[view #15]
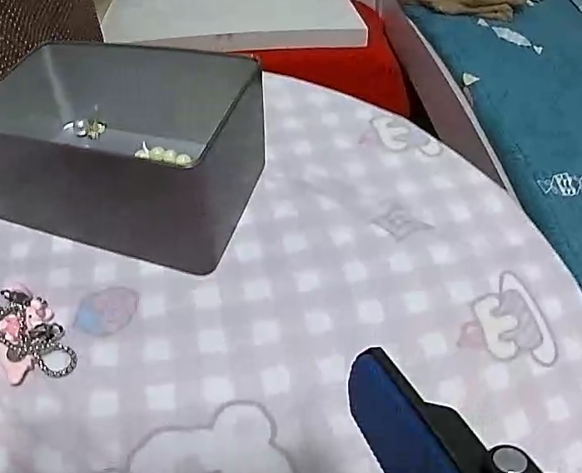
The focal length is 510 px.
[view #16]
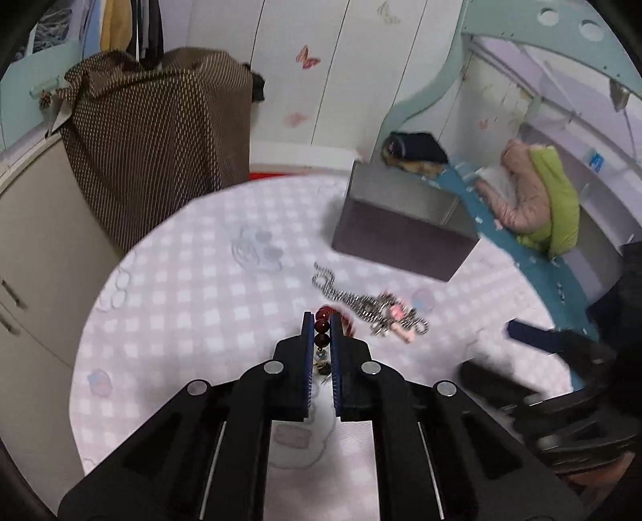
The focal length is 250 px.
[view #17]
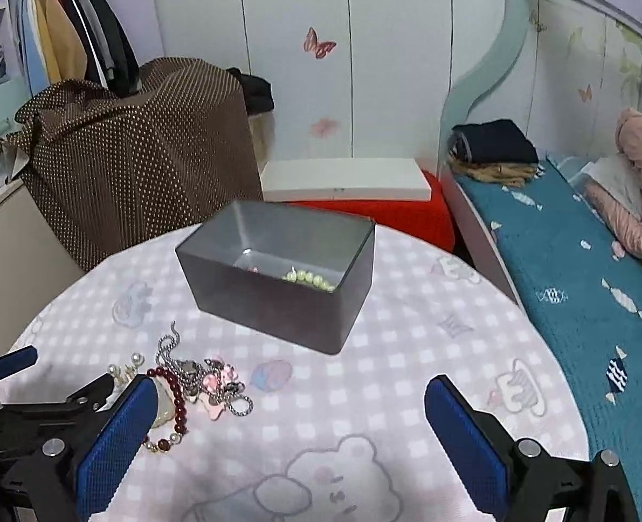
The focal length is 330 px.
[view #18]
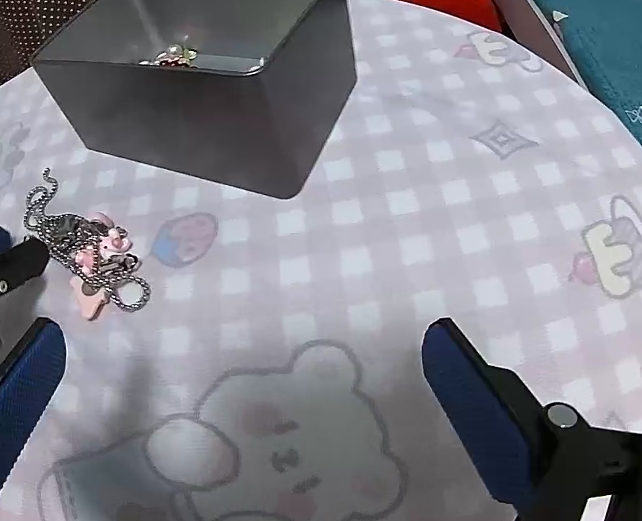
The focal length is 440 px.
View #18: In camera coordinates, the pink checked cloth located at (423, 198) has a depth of 7 inches.
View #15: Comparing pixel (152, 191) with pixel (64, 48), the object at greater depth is pixel (64, 48).
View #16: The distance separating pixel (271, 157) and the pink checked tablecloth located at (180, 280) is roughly 40 inches.
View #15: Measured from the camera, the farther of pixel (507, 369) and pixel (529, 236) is pixel (529, 236).
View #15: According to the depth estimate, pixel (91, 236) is 10 inches from the camera.
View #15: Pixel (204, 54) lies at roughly 10 inches from the camera.
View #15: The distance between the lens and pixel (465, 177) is 12 inches.
